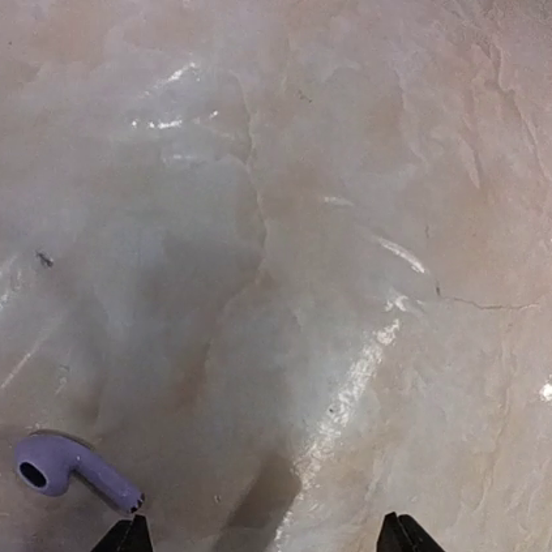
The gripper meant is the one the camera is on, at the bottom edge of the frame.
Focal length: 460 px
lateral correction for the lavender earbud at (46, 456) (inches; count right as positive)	-1.9
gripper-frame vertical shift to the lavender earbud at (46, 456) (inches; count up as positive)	0.7
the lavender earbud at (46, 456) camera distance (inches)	3.7
